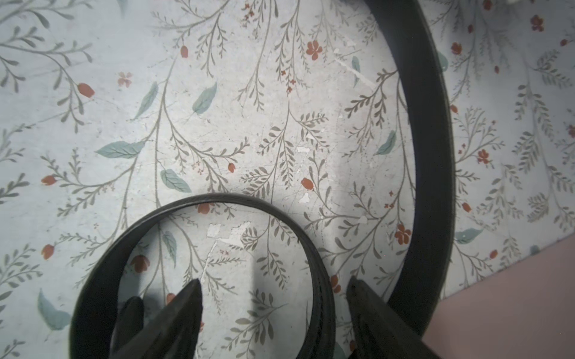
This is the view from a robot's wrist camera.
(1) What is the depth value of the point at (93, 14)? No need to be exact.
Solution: 14 cm.
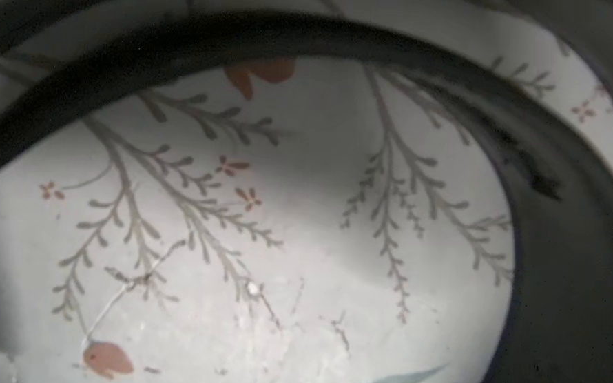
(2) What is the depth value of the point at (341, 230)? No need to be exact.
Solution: 11 cm.
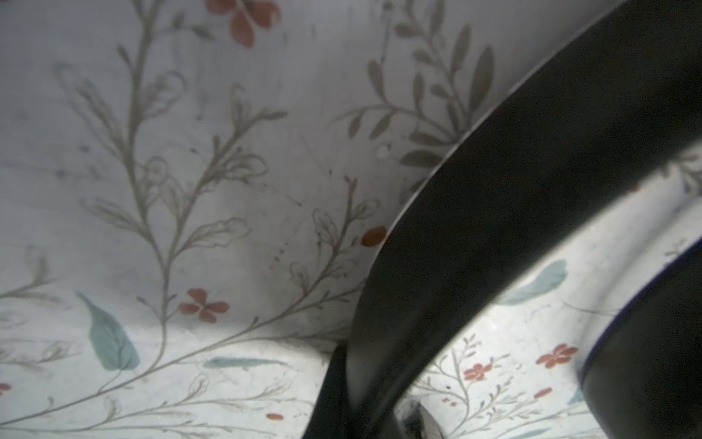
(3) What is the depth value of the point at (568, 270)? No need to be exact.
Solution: 8 cm.
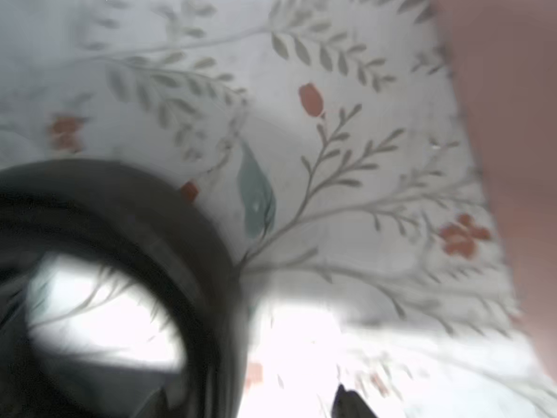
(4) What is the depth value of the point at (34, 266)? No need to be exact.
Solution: 12 cm.
